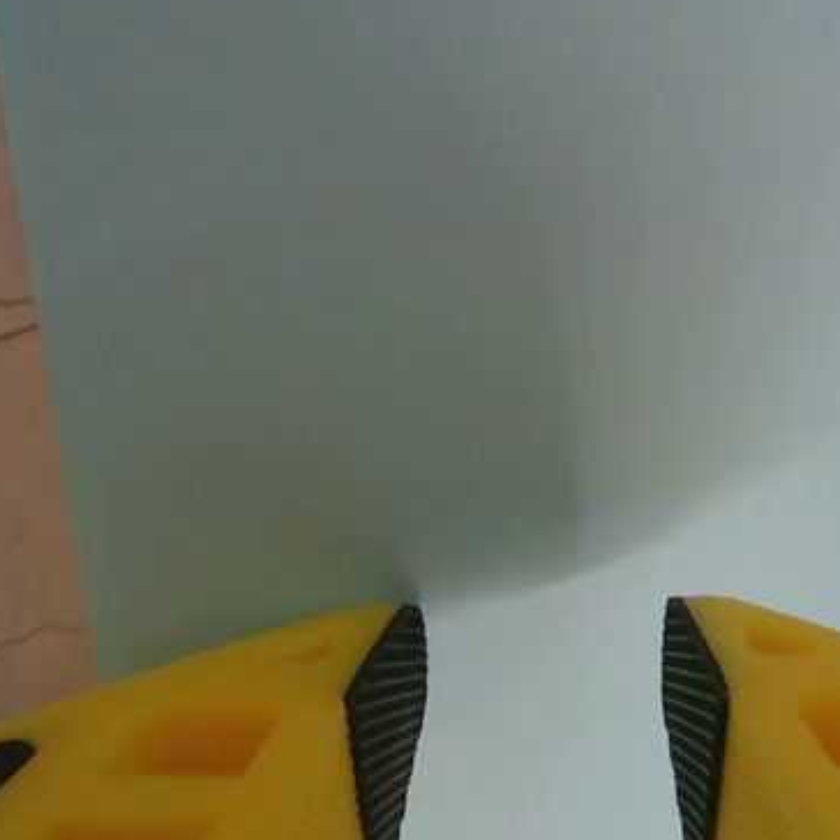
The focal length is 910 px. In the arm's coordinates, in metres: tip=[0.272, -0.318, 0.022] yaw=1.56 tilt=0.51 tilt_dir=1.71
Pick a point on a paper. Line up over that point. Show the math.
Paper: pixel (543, 278)
Going straight down, the gripper lands at: (509, 609)
Error right in the image ≈ 0.004 m
Error up in the image ≈ 0.038 m
Image right, in the arm's axes = (cos(yaw), sin(yaw)) = (cos(1.56), sin(1.56)) = (0.011, 1.000)
Image up, in the arm's axes = (-sin(yaw), cos(yaw)) = (-1.000, 0.011)
Move = error right * image right + error up * image up = 0.004 * (0.011, 1.000) + 0.038 * (-1.000, 0.011) = (-0.038, 0.004) m
Target = tip + move = (0.272, -0.318) + (-0.038, 0.004) = (0.234, -0.314) m
Length of the move = sqrt((-0.038)^2 + 0.004^2) = 0.038 m
Lined up to begin with (within 0.02 m)? 0.038 >= 0.02, so no
